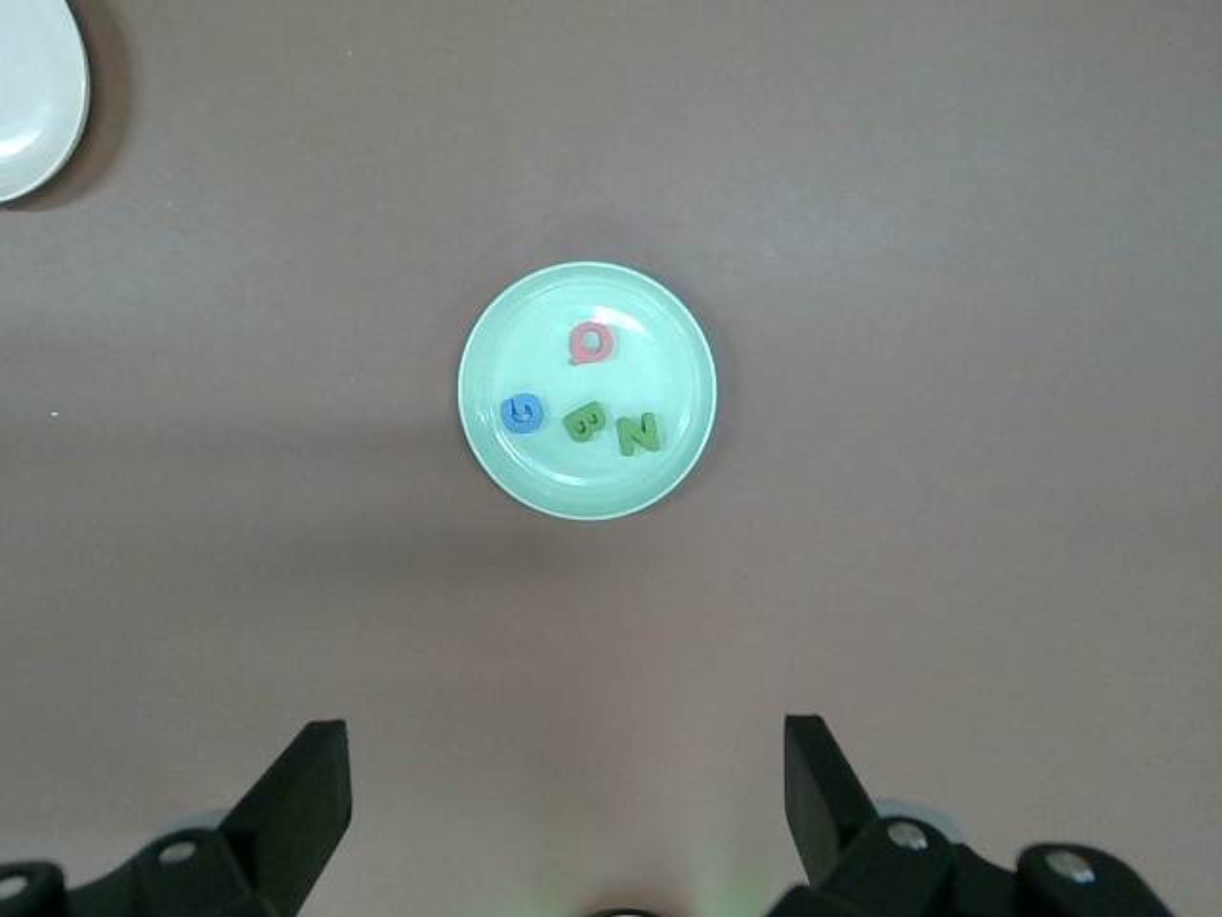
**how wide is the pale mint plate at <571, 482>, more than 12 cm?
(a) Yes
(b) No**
a

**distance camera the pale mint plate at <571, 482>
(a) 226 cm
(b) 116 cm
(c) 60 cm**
c

